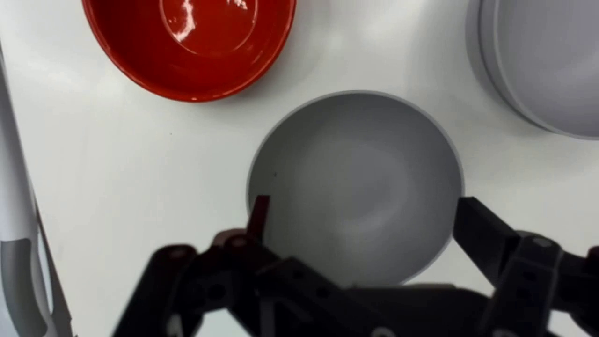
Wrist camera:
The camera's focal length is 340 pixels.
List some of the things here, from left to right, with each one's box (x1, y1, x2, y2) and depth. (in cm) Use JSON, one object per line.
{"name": "white gray plastic handle", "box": [0, 53, 73, 337], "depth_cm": 37.1}
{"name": "red bowl", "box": [83, 0, 296, 102], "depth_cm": 31.3}
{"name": "gray bowl", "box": [248, 91, 463, 286], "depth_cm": 33.7}
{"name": "gray bowl", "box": [479, 0, 599, 139], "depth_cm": 29.0}

